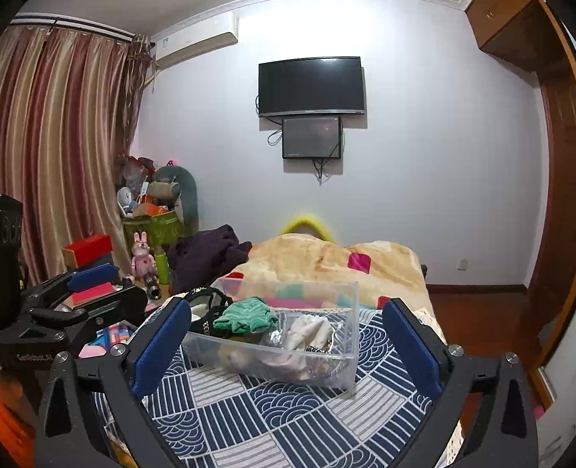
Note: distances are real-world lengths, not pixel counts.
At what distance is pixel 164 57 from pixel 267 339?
7.790ft

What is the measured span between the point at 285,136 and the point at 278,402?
4.949 feet

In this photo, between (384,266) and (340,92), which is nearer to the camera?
(384,266)

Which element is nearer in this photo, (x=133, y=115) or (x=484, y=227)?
(x=484, y=227)

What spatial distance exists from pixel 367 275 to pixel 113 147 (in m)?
2.18

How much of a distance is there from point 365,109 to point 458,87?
31.63 inches

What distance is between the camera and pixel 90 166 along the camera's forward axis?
1282 mm

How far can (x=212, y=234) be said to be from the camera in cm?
95.7

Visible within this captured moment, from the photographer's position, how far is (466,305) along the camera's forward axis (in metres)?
1.37

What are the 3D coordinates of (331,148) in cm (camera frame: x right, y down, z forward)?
(28.4, -55.2, 142.6)

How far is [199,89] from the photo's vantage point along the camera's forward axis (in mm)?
1583

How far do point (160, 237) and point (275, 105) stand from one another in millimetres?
1245

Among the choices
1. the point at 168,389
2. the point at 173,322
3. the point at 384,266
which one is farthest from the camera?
the point at 384,266

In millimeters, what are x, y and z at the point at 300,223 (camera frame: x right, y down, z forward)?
(87, -76, 1679)

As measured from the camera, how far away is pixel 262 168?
165.4 centimetres

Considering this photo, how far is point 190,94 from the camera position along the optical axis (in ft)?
5.28

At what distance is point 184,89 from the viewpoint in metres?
1.61

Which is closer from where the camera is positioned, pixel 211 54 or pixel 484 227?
pixel 484 227

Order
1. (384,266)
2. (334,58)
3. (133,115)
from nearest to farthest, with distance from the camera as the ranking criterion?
(384,266) < (334,58) < (133,115)

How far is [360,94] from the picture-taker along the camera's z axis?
127.5 centimetres

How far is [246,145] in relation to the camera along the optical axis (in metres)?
1.63

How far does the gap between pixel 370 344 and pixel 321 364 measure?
11.3cm

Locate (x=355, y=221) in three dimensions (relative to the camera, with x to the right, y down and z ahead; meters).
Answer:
(0.475, -0.091, 1.598)
